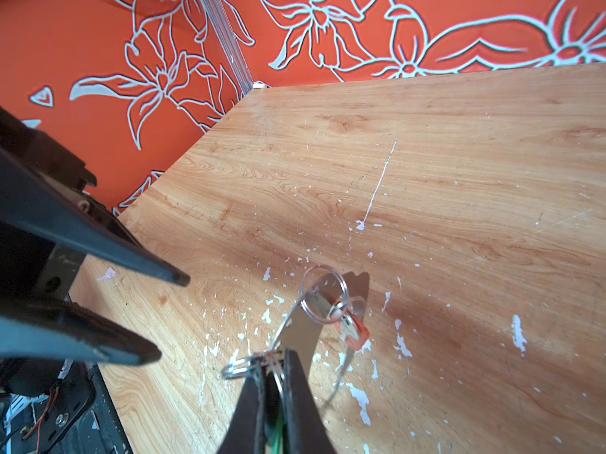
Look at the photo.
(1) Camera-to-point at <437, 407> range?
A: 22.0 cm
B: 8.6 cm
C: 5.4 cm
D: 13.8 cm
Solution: A: 22.0 cm
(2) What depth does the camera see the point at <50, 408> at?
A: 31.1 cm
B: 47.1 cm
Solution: A: 31.1 cm
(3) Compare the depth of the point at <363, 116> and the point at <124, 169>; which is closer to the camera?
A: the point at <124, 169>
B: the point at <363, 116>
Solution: B: the point at <363, 116>
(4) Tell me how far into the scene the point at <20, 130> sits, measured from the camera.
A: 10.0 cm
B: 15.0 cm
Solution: A: 10.0 cm
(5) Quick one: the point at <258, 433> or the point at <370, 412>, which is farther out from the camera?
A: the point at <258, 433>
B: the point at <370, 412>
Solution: B: the point at <370, 412>
